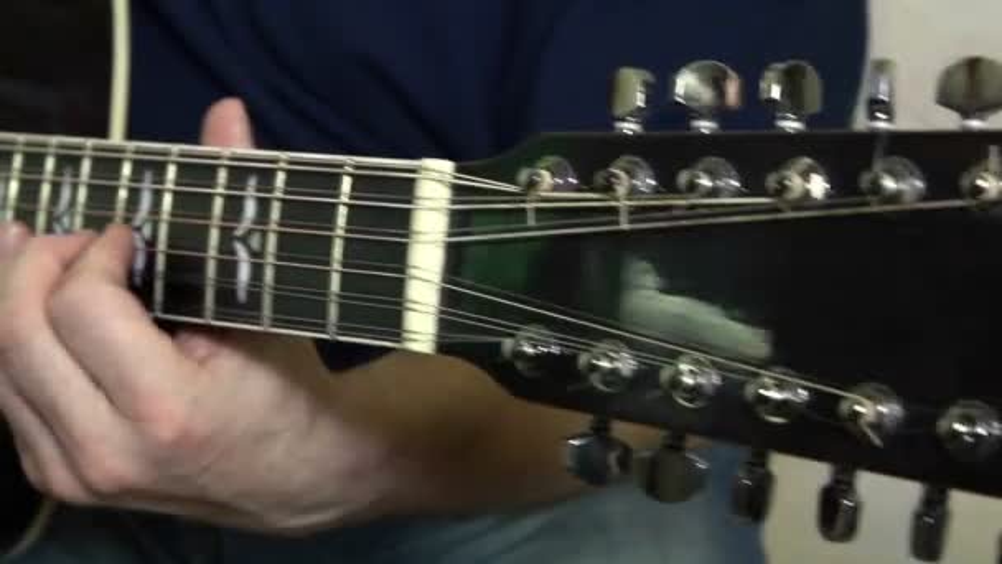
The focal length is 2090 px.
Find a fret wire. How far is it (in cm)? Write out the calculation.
Location: (272, 244)
Opposite edges: (264, 327), (282, 155)
Apparent size = sqrt((282 - 264)^2 + (327 - 155)^2) = 173 px
Physical size: about 5.0 cm
Distance = focal length * physical size / apparent size = 2090 * 5.0 / 173 = 60.4 cm
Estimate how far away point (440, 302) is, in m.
0.566
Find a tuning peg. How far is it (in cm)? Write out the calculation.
Location: (839, 507)
Opposite edges: (836, 541), (842, 467)
Apparent size = sqrt((842 - 836)^2 + (541 - 467)^2) = 74 px
Physical size: about 1.8 cm
Distance = focal length * physical size / apparent size = 2090 * 1.8 / 74 = 50.8 cm
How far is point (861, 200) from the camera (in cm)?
49.4
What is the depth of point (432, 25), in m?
0.728
